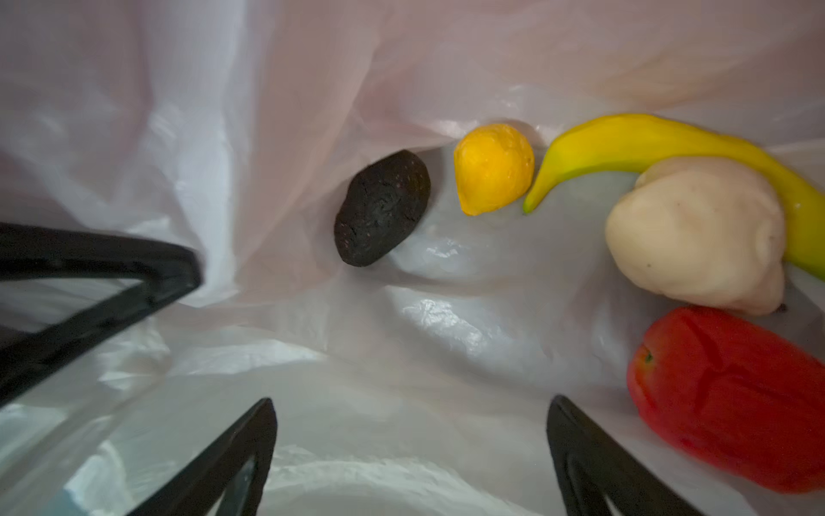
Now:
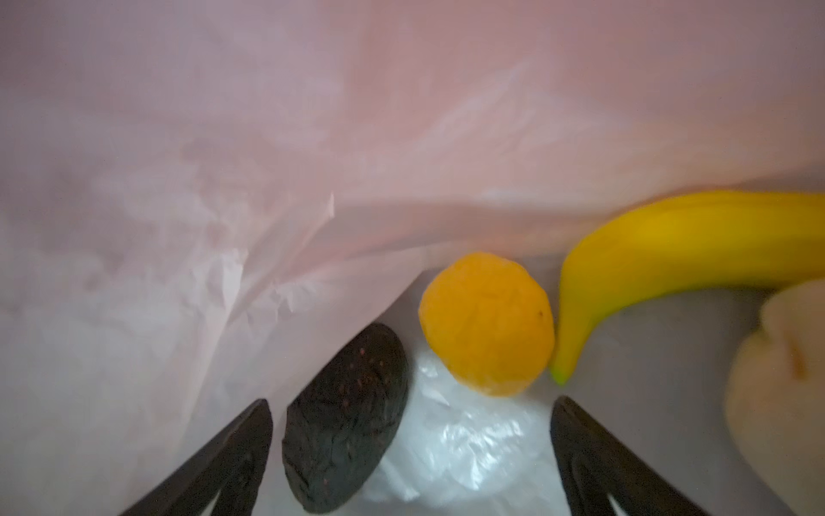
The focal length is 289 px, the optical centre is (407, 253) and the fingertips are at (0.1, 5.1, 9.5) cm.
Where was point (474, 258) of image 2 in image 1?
[499, 127]
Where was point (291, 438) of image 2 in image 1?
[350, 207]
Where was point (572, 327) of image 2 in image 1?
[543, 178]
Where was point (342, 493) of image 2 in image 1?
[372, 252]
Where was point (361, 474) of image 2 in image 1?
[389, 242]
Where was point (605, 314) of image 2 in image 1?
[565, 177]
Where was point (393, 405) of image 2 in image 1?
[419, 207]
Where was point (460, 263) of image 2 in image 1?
[490, 127]
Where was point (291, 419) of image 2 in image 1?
[353, 192]
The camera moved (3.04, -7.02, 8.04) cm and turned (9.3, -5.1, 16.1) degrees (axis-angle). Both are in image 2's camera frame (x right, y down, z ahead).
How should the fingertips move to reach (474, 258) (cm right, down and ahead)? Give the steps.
Match in image 1: (499, 127)
Lens distortion: small, but non-square pixels can throw off triangulation
Depth: about 12.1 cm
Right of the camera = (x - centre x) * depth / focal length = (474 - 407) * 12.1 / 289 = 2.8 cm
Down from the camera = (y - centre y) * depth / focal length = (258 - 253) * 12.1 / 289 = 0.2 cm
Offset = (right, down, depth) - fingertips = (2.8, 0.2, 12.1) - (0.1, 5.1, 9.5) = (2.7, -4.9, 2.6) cm
Is that point where the fingertips would close? no
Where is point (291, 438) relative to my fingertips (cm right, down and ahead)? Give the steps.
Match in image 1: (350, 207)
Lens distortion: small, but non-square pixels can throw off triangulation
Depth: about 12.9 cm
Right of the camera: about -5.2 cm
Down from the camera: about 7.7 cm
Offset = (right, down, depth) - fingertips = (-5.2, 7.7, 12.9) - (0.1, 5.1, 9.5) = (-5.3, 2.6, 3.4) cm
Is that point where the fingertips would close? no
